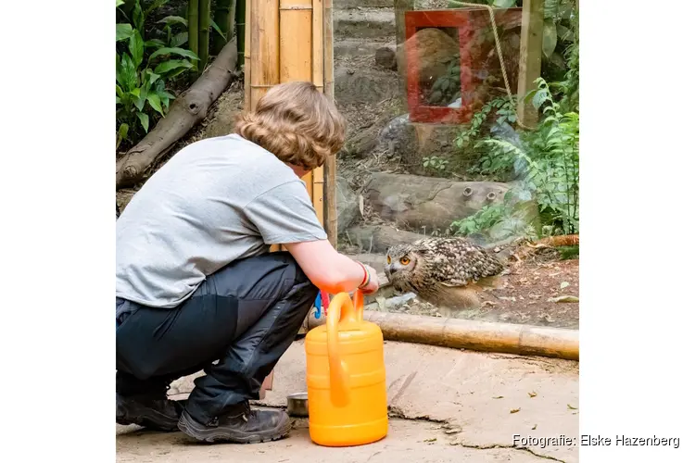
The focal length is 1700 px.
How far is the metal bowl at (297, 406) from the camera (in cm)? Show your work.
Edge pixels: (297, 392), (297, 417)
Actual size ≈ 8.3 cm
Size in the image = 417 − 392 = 25 px
Depth = focal length × actual size / size in the image = 1700 × 8.3 / 25 = 564.4 cm
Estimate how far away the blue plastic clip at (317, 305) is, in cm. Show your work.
Edge pixels: (318, 291), (318, 318)
Actual size ≈ 9.4 cm
Size in the image = 318 − 291 = 27 px
Depth = focal length × actual size / size in the image = 1700 × 9.4 / 27 = 591.9 cm
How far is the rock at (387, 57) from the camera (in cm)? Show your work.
Edge pixels: (386, 46), (386, 69)
Actual size ≈ 8.7 cm
Size in the image = 69 − 46 = 23 px
Depth = focal length × actual size / size in the image = 1700 × 8.7 / 23 = 643.0 cm
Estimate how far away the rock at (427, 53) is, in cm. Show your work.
Edge pixels: (436, 28), (403, 73)
Actual size ≈ 21.7 cm
Size in the image = √((436 − 403)² + (73 − 28)²) = 56 px
Depth = focal length × actual size / size in the image = 1700 × 21.7 / 56 = 658.8 cm
